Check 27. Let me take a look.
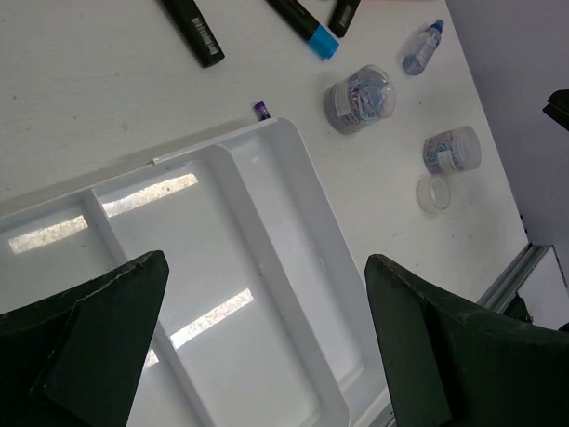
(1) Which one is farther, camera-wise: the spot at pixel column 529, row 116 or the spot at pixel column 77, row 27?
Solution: spot at pixel column 529, row 116
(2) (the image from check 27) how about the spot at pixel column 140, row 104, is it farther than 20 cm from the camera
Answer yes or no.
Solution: yes
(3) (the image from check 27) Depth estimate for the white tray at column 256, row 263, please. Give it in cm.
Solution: 31.9
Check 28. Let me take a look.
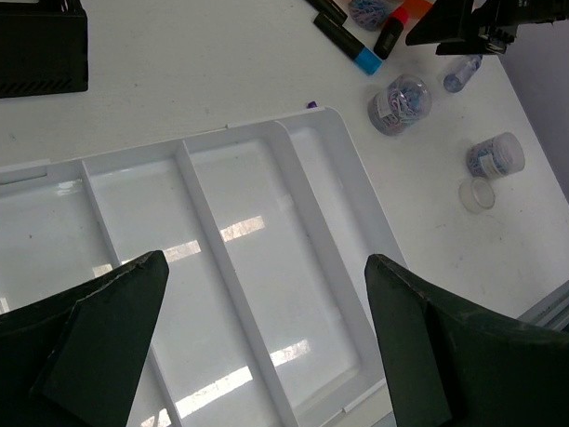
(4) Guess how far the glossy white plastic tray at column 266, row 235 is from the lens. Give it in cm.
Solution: 35.5
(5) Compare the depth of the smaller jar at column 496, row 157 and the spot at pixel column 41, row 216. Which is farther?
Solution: smaller jar at column 496, row 157
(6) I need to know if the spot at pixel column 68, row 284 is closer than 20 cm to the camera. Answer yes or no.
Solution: no
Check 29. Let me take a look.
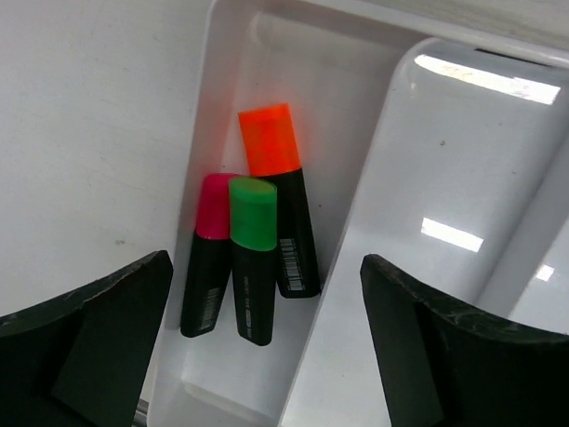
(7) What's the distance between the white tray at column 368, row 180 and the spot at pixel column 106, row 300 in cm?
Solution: 13.3
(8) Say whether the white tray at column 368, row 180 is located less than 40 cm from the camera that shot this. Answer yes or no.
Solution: yes
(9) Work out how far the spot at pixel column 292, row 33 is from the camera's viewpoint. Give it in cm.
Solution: 17.3
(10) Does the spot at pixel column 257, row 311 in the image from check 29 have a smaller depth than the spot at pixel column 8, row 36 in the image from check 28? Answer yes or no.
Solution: yes
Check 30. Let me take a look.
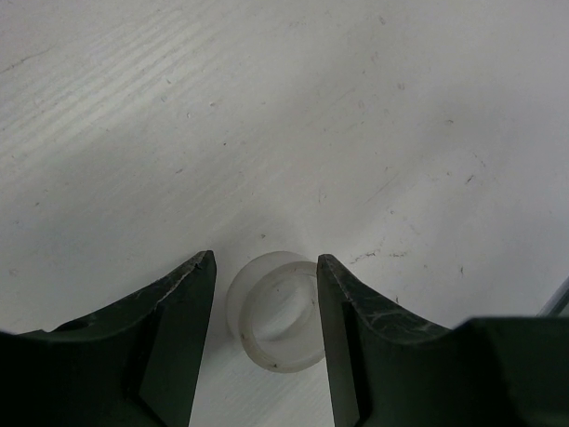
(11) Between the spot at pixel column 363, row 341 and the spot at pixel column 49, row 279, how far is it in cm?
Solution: 11.3
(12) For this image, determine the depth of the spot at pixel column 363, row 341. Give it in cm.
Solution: 6.9
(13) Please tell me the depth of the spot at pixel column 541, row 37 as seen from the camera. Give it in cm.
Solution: 22.2
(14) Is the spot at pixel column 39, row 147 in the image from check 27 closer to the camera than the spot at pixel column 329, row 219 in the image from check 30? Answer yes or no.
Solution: no
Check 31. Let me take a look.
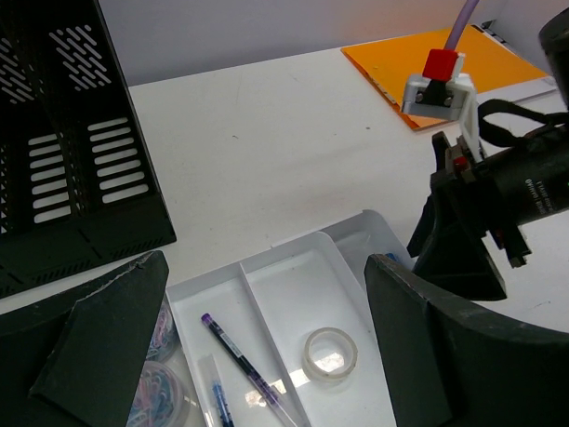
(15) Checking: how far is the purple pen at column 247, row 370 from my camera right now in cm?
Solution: 34.5
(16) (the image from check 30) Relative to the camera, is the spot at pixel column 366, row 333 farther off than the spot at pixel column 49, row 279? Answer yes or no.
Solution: no
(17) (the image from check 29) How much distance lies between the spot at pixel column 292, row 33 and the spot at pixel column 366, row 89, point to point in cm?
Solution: 4.4
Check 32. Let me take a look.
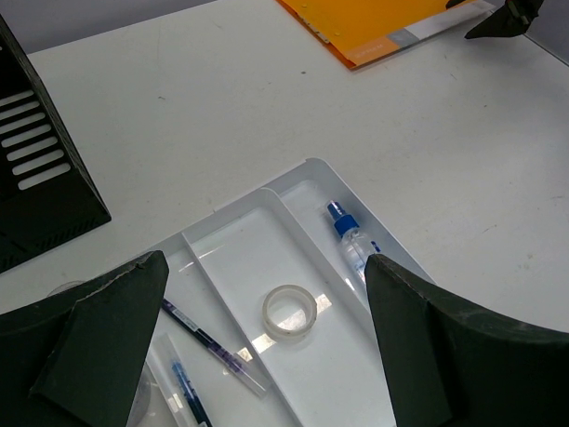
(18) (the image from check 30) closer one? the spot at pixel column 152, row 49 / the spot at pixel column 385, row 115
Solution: spot at pixel column 152, row 49
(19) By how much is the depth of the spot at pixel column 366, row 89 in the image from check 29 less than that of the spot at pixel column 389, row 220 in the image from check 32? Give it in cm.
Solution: 25.1
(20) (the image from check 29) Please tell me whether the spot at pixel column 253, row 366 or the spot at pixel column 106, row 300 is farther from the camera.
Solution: spot at pixel column 253, row 366
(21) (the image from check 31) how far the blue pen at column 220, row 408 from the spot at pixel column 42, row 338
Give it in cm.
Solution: 29.8
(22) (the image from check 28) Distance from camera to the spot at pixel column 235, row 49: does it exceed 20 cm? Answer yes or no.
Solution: yes
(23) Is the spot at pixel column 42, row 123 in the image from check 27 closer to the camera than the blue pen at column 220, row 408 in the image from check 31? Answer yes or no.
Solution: yes
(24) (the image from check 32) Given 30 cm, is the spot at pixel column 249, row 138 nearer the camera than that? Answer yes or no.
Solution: no
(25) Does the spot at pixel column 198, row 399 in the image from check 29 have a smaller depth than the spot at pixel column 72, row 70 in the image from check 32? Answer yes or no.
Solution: yes
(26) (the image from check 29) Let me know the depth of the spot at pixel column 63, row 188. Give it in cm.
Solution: 23.9
